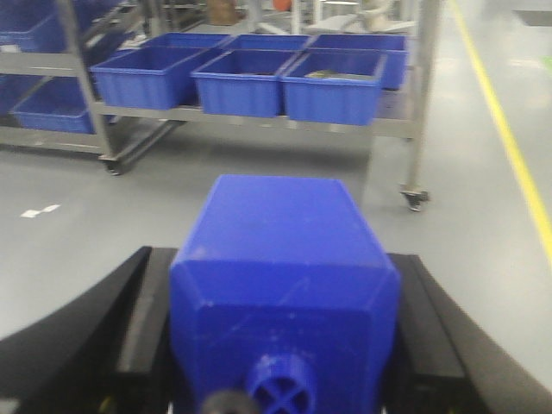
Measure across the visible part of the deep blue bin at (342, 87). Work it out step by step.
Real span ≈ 36.5 cm
Edges: (284, 87), (380, 87)
Apparent span = 380 − 284 = 96 px
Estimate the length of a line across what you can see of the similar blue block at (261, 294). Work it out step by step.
Real span ≈ 4.4 cm
Edges: (171, 291), (397, 299)
Apparent span = √((397 − 171)² + (299 − 291)²) = 226 px
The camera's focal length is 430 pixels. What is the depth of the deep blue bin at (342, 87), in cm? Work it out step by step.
Depth = focal length × real span / apparent span = 430 × 36.5 / 96 = 163.5 cm
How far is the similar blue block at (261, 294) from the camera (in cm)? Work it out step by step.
Depth = focal length × real span / apparent span = 430 × 4.4 / 226 = 8.4 cm
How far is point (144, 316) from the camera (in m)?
0.091
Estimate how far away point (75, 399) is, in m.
0.069
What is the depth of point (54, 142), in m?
2.273
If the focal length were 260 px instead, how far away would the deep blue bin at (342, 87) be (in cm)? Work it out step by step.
Depth = focal length × real span / apparent span = 260 × 36.5 / 96 = 98.9 cm
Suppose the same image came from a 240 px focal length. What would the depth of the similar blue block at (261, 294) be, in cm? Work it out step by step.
Depth = focal length × real span / apparent span = 240 × 4.4 / 226 = 4.7 cm
